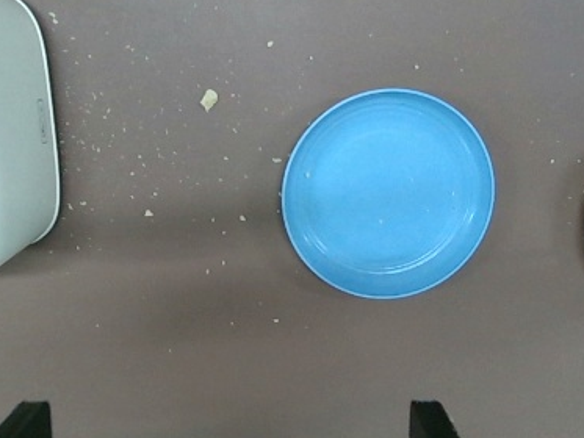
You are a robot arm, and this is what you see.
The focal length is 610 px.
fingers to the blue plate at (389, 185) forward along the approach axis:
16.6in
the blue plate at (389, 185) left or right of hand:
right
